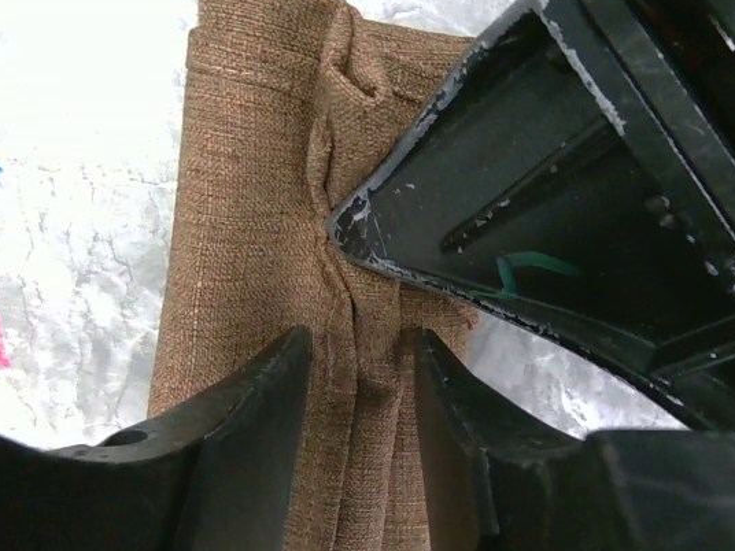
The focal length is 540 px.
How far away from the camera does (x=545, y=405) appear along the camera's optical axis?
18.0cm

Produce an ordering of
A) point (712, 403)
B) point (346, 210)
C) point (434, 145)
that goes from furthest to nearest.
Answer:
1. point (346, 210)
2. point (434, 145)
3. point (712, 403)

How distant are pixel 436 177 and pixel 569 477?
80 millimetres

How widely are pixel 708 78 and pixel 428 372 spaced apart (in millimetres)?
69

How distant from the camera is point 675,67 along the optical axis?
2.67 inches

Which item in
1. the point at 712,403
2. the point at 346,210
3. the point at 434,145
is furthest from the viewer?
the point at 346,210

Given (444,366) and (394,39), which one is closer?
(444,366)

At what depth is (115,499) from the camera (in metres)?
0.048

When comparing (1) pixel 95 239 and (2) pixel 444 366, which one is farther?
(1) pixel 95 239

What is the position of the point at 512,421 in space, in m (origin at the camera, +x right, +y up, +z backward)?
(0.022, -0.022, -0.082)

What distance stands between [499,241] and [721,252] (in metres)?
0.041

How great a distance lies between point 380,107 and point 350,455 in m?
0.088

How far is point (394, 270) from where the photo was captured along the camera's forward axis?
12.6cm

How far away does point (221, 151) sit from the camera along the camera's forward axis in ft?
0.408

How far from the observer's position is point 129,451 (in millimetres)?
66

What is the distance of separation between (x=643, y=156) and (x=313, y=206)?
0.265 ft

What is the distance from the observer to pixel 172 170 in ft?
0.473

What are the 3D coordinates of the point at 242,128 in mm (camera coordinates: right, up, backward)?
(-29, 34, -124)

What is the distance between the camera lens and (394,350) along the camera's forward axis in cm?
14.7

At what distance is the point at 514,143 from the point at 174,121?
0.300 ft

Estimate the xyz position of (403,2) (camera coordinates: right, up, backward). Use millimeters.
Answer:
(10, 74, -145)

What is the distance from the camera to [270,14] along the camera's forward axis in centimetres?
11.9

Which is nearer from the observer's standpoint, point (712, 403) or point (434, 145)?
point (712, 403)
